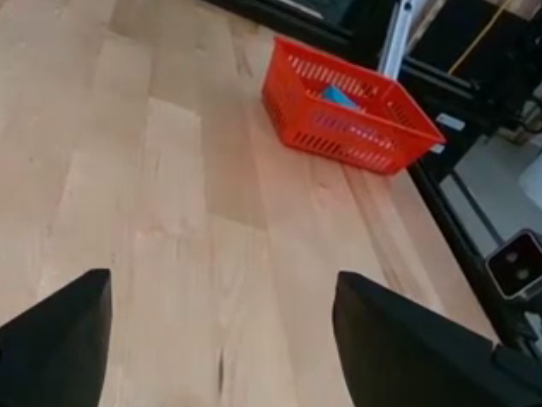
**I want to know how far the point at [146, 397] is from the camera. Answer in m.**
0.244

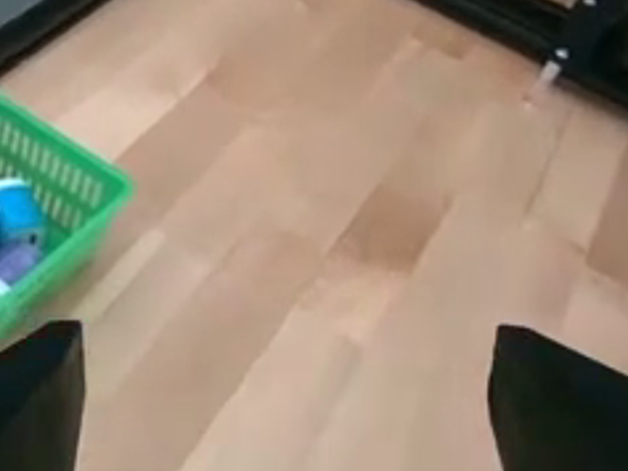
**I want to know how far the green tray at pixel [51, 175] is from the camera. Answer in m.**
0.450

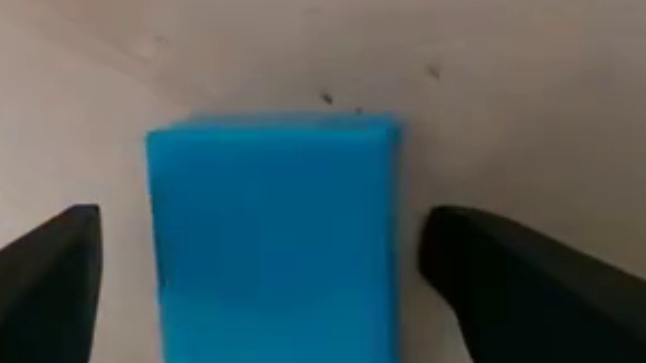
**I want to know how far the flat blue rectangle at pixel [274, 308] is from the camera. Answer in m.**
0.094

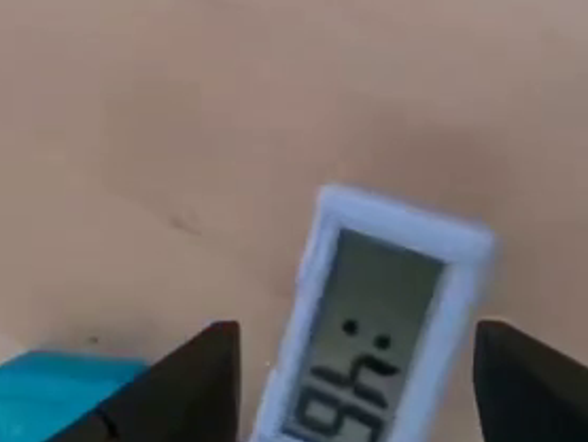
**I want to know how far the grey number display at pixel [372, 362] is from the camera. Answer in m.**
0.141

